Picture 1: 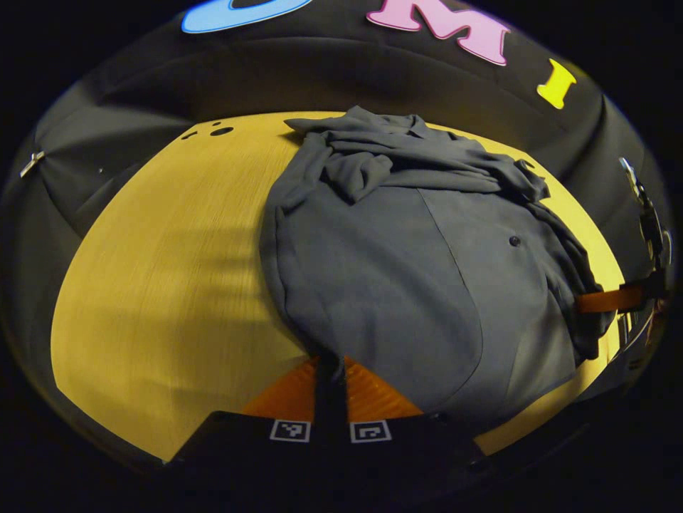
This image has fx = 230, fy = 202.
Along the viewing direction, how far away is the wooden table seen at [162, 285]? 16.1 cm
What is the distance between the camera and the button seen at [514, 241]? 22.6 cm
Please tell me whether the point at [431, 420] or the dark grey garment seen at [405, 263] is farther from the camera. The dark grey garment seen at [405, 263]
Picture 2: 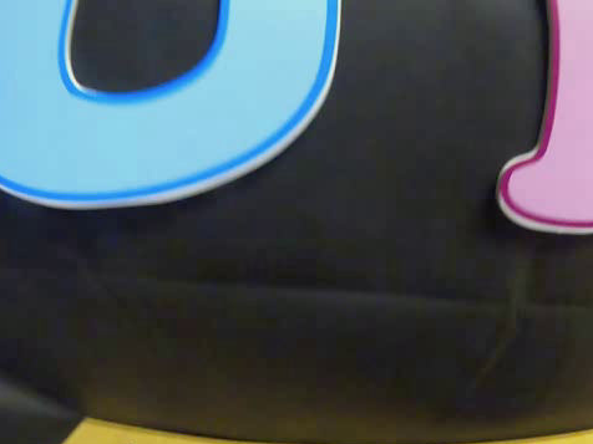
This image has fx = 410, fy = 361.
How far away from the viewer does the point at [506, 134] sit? 22.9 cm
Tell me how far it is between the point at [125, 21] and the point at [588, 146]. 32.2 cm
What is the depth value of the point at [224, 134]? 23.9 cm
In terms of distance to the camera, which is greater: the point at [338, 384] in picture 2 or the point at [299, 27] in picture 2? The point at [338, 384] in picture 2
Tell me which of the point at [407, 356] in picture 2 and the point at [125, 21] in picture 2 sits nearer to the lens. The point at [125, 21] in picture 2
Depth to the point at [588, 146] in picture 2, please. 21.8 cm
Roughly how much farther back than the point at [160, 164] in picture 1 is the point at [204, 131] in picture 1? 9.1 cm
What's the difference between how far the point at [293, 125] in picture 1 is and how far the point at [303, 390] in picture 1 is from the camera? 23.1 cm
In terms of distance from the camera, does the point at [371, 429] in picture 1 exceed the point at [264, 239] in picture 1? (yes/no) No
